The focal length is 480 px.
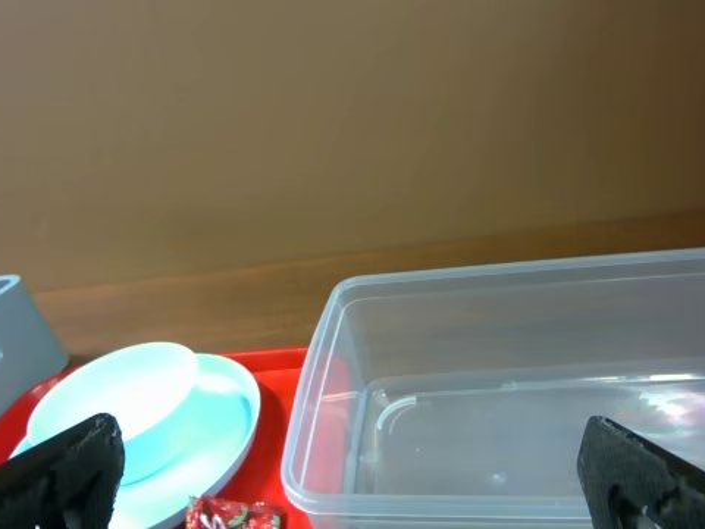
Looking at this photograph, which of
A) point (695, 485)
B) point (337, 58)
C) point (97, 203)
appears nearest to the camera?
point (695, 485)

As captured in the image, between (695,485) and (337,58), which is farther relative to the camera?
(337,58)

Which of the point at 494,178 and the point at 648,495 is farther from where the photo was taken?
the point at 494,178

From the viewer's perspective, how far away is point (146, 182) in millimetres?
598

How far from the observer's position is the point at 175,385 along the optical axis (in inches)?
13.53

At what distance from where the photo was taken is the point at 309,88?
0.540 meters

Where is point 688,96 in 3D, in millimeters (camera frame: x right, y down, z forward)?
(372, -186, 523)

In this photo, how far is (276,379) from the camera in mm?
409

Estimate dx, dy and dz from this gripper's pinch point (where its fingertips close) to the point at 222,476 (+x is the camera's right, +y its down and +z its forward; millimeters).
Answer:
(-82, 100, 207)

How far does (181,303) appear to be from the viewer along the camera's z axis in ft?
1.880

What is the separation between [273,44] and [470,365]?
39.8 cm

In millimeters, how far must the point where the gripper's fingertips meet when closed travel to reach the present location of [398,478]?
233

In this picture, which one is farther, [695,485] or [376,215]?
[376,215]

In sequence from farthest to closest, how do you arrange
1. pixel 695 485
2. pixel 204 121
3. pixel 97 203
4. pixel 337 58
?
pixel 97 203 → pixel 204 121 → pixel 337 58 → pixel 695 485

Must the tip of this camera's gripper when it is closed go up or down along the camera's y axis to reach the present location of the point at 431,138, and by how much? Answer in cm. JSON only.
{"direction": "up", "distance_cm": 18.2}

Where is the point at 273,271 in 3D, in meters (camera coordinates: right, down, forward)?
(-0.102, 0.008, 0.618)

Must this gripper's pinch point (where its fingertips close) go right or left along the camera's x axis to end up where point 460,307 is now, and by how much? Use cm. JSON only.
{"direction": "right", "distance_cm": 7.5}

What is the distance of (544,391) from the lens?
13.54 inches

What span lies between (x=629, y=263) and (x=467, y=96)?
30.5cm

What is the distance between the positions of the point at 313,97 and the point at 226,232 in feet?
0.681

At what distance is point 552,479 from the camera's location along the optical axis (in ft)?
0.930

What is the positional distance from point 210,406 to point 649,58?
562 mm

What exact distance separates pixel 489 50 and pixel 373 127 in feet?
0.489

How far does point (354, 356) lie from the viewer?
0.343 m

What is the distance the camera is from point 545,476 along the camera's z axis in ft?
0.935

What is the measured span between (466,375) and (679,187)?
40.8 centimetres

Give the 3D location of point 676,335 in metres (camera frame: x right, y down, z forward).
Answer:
(0.213, 0.047, 0.311)
